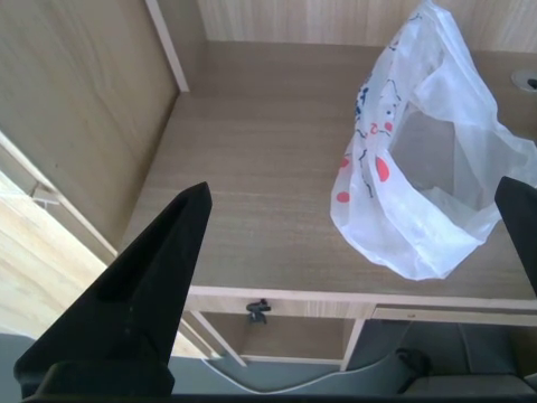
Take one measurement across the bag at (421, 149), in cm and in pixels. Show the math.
True size ~ 23.3 cm
Endpoints: (359, 90), (497, 221)
Size in the image = sqrt((497 - 359)**2 + (221 - 90)**2) = 190 px
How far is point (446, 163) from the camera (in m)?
0.510
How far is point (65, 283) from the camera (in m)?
0.558
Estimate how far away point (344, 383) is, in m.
1.003
